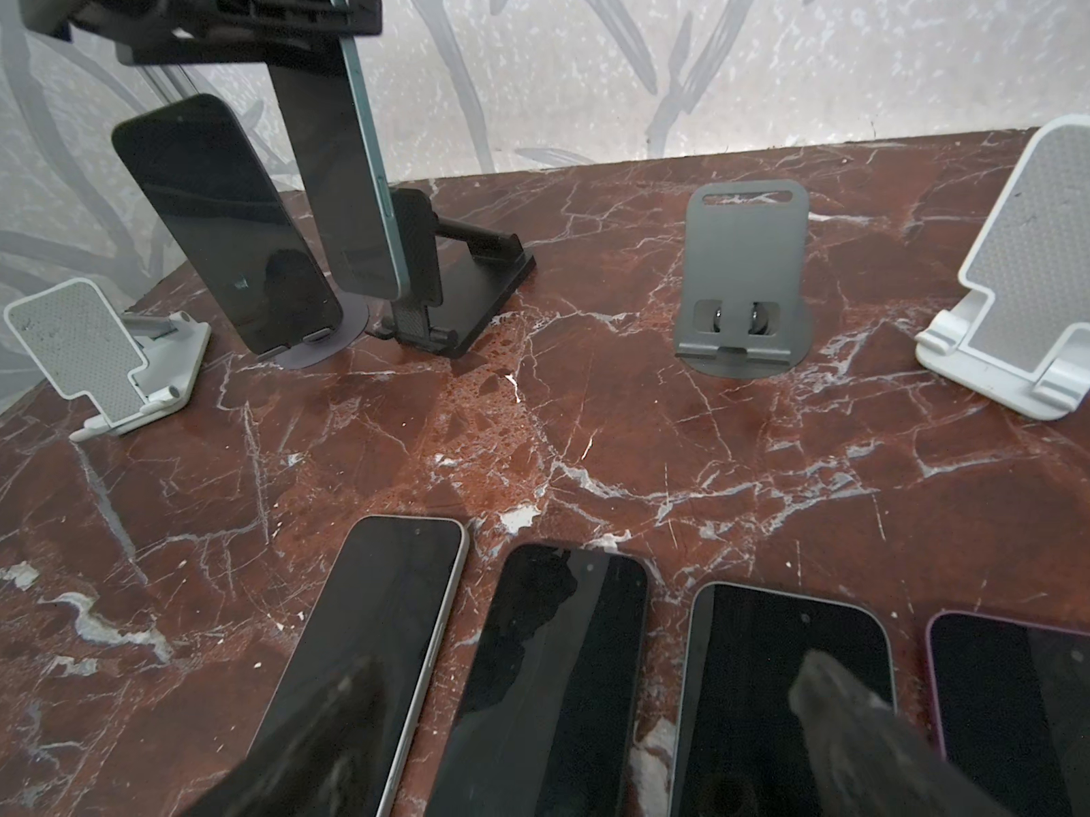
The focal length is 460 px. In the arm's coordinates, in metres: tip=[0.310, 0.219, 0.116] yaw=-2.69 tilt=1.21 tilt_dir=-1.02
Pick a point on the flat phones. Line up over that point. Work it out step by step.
Flat phones: pixel (556, 671)
Going straight down, the gripper lands at: (647, 754)
Error right in the image: about -0.034 m
Error up in the image: about 0.026 m
Image right, in the arm's axes = (cos(yaw), sin(yaw)) = (cos(-2.69), sin(-2.69)) = (-0.900, -0.436)
Image up, in the arm's axes = (-sin(yaw), cos(yaw)) = (0.436, -0.900)
Move = error right * image right + error up * image up = -0.034 * (-0.900, -0.436) + 0.026 * (0.436, -0.900) = (0.042, -0.009) m
Target = tip + move = (0.310, 0.219) + (0.042, -0.009) = (0.352, 0.210) m
Length of the move = sqrt(0.042^2 + (-0.009)^2) = 0.043 m
Lined up to begin with (within 0.02 m)? 0.043 >= 0.02, so no
